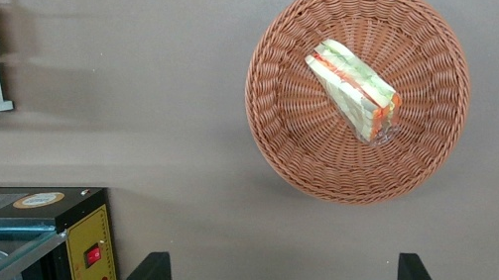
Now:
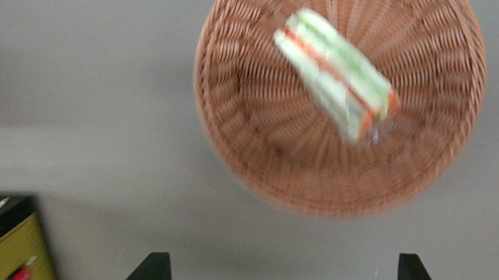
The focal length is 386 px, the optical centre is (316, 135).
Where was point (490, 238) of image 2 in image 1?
[485, 232]
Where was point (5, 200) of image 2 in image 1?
[86, 190]
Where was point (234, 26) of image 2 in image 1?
[276, 52]
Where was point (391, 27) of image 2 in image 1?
[395, 53]
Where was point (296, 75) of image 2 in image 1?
[322, 89]
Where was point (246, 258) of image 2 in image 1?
[276, 248]
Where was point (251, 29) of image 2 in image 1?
[288, 55]
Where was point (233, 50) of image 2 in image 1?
[274, 71]
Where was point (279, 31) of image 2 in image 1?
[309, 56]
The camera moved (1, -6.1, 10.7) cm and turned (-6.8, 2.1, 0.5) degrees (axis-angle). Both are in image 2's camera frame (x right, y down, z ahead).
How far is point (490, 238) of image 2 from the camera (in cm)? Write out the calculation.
Same point in image 1: (485, 232)
Lens distortion: small
Corrected for the turn = (485, 232) rotated by (6.8, -2.1, -0.5) degrees = (466, 182)
Shift in y = 182 - 238 = -56 px
Pixels from centre = 182 - 135 = 47 px
Depth = (focal length * move down - pixels from centre * move ahead) / shift = (386 * (-6.1) - 47 * 10.7) / (-56) = (-2354.6 - 502.9) / (-56) = -2857.5 / (-56) = 51.0 cm
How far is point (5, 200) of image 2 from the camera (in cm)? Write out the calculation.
Same point in image 1: (86, 190)
Lens distortion: small
Corrected for the turn = (86, 190) rotated by (6.8, -2.1, -0.5) degrees = (69, 147)
Shift in x = 69 - 5 = 64 px
Pixels from centre = 69 - 316 = -247 px
Depth = (focal length * move right - pixels from centre * move ahead) / shift = (386 * 1 - (-247) * 10.7) / 64 = (386 - (-2642.9)) / 64 = 3028.9 / 64 = 47.3 cm
